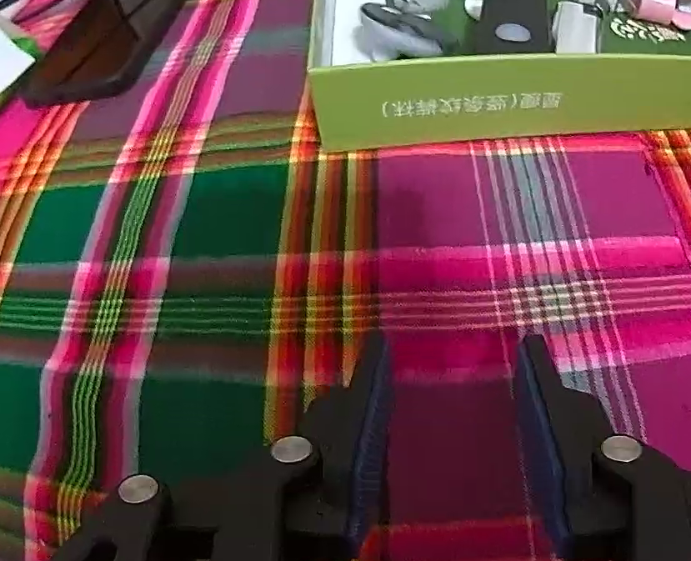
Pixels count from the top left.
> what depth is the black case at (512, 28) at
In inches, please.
6.3 inches from the camera.
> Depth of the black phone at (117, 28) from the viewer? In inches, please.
About 9.2 inches.
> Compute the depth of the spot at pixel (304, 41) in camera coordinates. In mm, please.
Its depth is about 211 millimeters.
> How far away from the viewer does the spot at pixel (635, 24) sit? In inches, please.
It's about 7.7 inches away.
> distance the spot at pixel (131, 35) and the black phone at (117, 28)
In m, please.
roughly 0.017 meters
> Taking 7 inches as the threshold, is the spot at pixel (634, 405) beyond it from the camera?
nope
